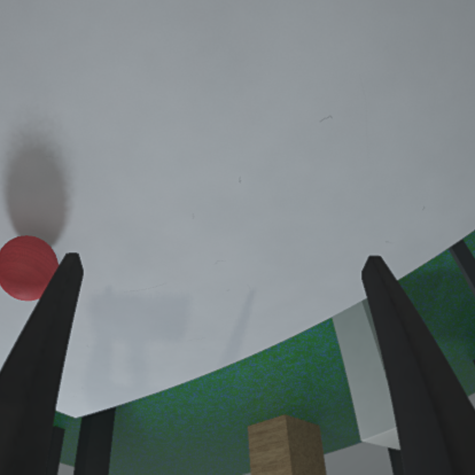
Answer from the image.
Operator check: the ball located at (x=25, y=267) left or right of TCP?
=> I'm going with left.
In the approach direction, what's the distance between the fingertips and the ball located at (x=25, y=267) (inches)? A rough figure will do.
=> 2 in in the pointing direction.
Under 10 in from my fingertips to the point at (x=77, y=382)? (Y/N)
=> N.
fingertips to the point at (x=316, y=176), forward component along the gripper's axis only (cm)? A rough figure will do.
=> 9 cm from the fingertips.
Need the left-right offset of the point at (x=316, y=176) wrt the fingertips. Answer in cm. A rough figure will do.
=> About 5 cm right, I think.
